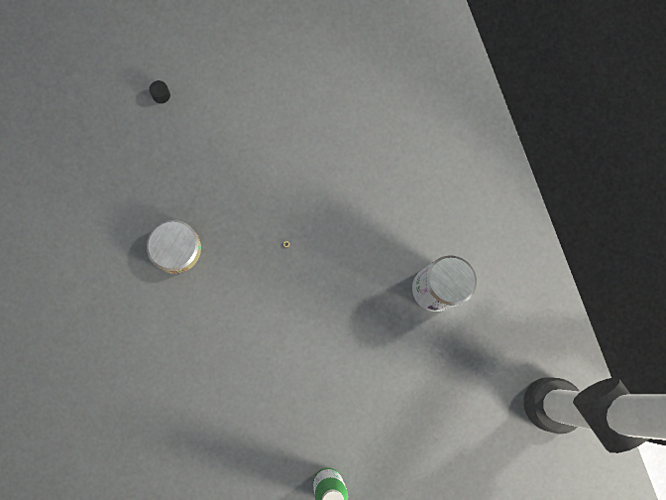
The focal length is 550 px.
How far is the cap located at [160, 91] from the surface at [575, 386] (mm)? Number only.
832

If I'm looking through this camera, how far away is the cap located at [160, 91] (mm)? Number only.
947

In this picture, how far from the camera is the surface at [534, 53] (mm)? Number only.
1332

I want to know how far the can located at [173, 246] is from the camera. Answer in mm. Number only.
884

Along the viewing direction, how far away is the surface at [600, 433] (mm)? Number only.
721

